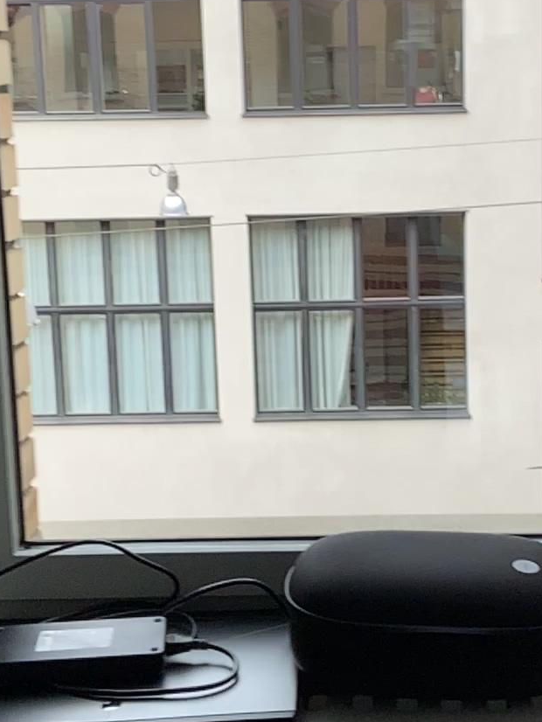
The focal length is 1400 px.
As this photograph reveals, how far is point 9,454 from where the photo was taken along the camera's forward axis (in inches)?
69.0

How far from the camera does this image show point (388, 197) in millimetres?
3488

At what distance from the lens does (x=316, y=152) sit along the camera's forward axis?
3.50 metres

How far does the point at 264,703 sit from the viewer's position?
58.6 inches

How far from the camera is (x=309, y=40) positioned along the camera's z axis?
12.2 ft

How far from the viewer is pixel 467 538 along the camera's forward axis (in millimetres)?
1565

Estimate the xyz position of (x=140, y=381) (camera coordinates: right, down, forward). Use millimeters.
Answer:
(-386, 60, 4178)

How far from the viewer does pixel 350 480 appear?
12.5 feet

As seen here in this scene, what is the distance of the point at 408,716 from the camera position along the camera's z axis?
1527mm

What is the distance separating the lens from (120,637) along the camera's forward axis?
1.60 metres
